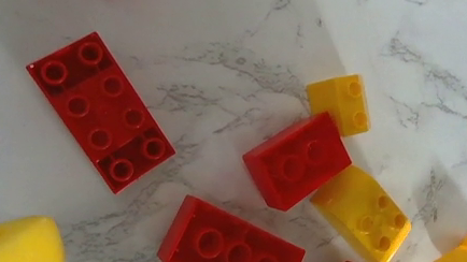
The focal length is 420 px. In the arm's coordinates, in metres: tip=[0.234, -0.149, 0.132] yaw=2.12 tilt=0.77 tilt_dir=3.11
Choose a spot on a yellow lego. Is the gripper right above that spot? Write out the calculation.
Yellow lego: at (352, 200)
Where the gripper would land: (155, 192)
Error right in the image ≈ 0.104 m
Error up in the image ≈ -0.006 m
Image right, in the arm's axes = (cos(yaw), sin(yaw)) = (cos(2.12), sin(2.12)) = (-0.522, 0.853)
Image up, in the arm's axes = (-sin(yaw), cos(yaw)) = (-0.853, -0.522)
Move = error right × image right + error up × image up = 0.104 × (-0.522, 0.853) + (-0.006) × (-0.853, -0.522) = (-0.049, 0.092) m
New position = tip + move = (0.234, -0.149) + (-0.049, 0.092) = (0.185, -0.057) m
Distance to move = √((-0.049)² + 0.092²) = 0.104 m
Lined up (within 0.02 m)? 0.104 ≥ 0.02, so no
